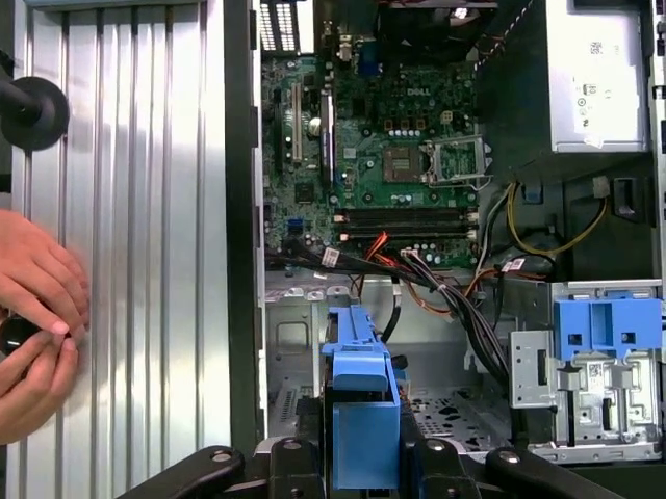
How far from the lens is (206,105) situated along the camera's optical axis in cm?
47.9

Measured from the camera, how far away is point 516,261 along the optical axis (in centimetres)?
39.0

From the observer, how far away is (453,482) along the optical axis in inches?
3.61

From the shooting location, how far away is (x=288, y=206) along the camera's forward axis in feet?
1.515

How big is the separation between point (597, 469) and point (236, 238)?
332 millimetres

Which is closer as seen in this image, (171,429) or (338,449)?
(338,449)

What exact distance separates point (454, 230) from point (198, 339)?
1.029 feet

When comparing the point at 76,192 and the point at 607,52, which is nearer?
the point at 607,52

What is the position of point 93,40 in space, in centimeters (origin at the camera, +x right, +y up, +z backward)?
(-27.8, 25.0, -47.8)

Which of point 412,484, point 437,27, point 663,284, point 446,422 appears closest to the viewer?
point 412,484

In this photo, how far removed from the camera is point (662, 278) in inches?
12.86

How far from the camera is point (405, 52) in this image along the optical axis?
40.9cm

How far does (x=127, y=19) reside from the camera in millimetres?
477

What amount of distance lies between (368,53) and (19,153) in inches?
16.23

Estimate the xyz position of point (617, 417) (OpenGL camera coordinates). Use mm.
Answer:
(230, -131, -327)

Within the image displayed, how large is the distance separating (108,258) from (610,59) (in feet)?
1.741

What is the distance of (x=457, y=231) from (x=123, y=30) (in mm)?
450

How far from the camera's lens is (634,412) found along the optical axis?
1.075 ft

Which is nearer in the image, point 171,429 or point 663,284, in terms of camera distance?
point 663,284

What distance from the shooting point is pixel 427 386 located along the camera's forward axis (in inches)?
18.91

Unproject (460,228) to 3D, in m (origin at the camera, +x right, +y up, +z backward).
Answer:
(0.144, 0.028, -0.458)

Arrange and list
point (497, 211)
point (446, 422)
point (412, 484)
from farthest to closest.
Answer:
point (497, 211) → point (446, 422) → point (412, 484)

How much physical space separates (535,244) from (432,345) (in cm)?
16.7
